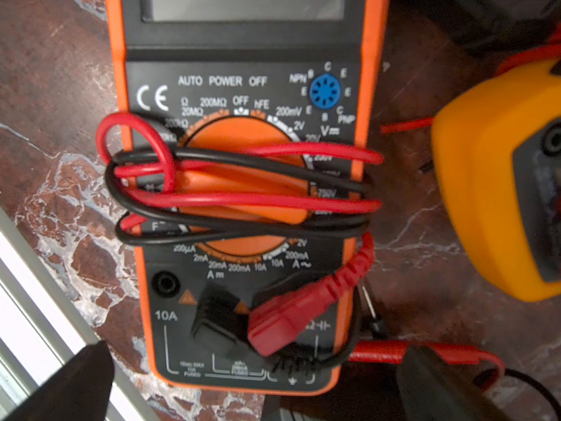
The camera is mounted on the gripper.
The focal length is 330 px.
Prompt: To get the tool pointing straight at the yellow meter located at (503, 192), which way do I go and by how much? Measure in centimetres. Use a full sentence.
Response: For the TCP to aim directly at the yellow meter located at (503, 192), the required in-plane correction is 6.8 cm right and 4.3 cm up.

Prompt: Required end-effector translation to the orange multimeter located at (242, 31)? Measure in centimetres. Use a full sentence.
Response: In gripper coordinates, the offset from the fingertips to the orange multimeter located at (242, 31) is 0.4 cm left, 8.0 cm up and 3.5 cm forward.

Prompt: How far should the end effector advance along its axis to be level with the yellow meter located at (503, 192)? Measure in centimetres. Use a full sentence.
Response: The forward distance from the fingertips along the gripper's axis to the yellow meter located at (503, 192) is 1.6 cm.

